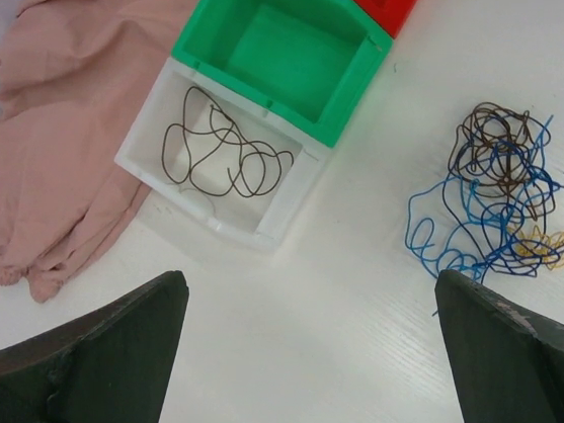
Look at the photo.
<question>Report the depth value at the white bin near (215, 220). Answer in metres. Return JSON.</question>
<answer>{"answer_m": 0.414}</answer>
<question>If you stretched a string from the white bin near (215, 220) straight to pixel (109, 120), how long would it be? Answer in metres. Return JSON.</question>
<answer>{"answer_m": 0.217}</answer>
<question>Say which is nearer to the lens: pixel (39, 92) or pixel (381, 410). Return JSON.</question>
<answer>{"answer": "pixel (381, 410)"}</answer>
